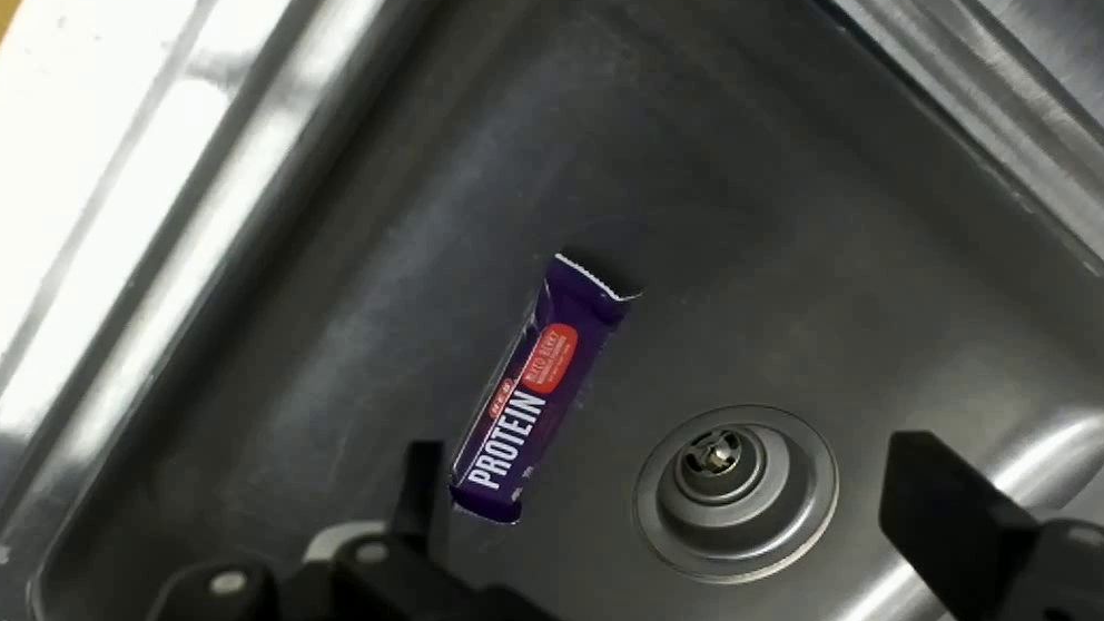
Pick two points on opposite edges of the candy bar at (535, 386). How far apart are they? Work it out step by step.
Physical span ≈ 14.2 cm
Edge pixels: (469, 511), (595, 274)
Apparent span = √((595 - 469)² + (511 - 274)²) = 268 px
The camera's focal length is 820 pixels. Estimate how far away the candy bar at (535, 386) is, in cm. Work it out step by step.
Depth = focal length × physical span / apparent span = 820 × 14.2 / 268 = 43.4 cm
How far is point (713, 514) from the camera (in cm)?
48.3
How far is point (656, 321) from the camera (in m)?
0.41
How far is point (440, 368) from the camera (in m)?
0.40
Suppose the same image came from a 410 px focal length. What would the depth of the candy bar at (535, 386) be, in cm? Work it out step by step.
Depth = focal length × physical span / apparent span = 410 × 14.2 / 268 = 21.7 cm
